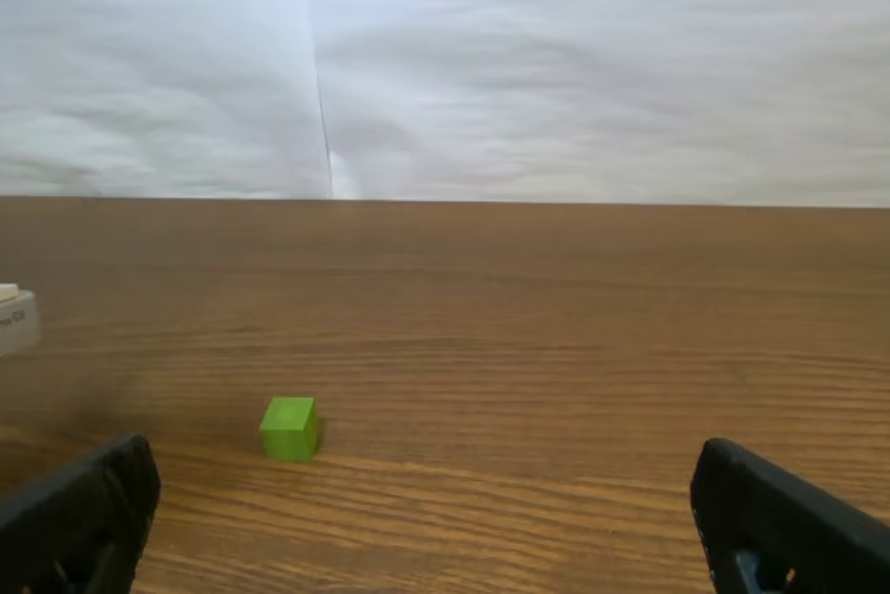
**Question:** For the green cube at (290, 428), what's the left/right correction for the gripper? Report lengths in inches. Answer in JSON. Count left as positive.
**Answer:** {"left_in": 3.1}

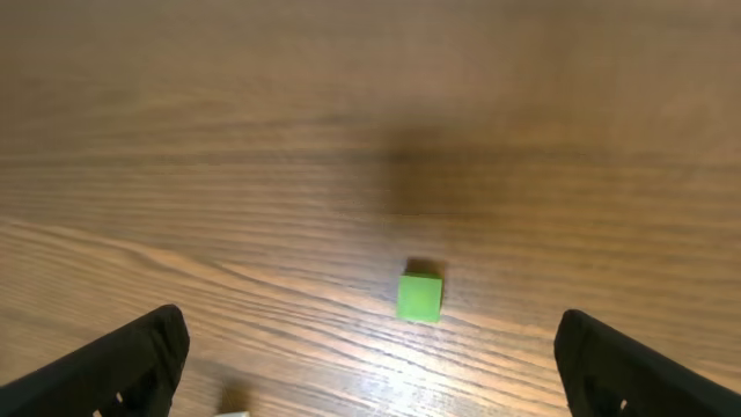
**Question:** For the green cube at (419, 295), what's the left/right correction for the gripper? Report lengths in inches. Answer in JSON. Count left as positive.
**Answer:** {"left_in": -1.2}

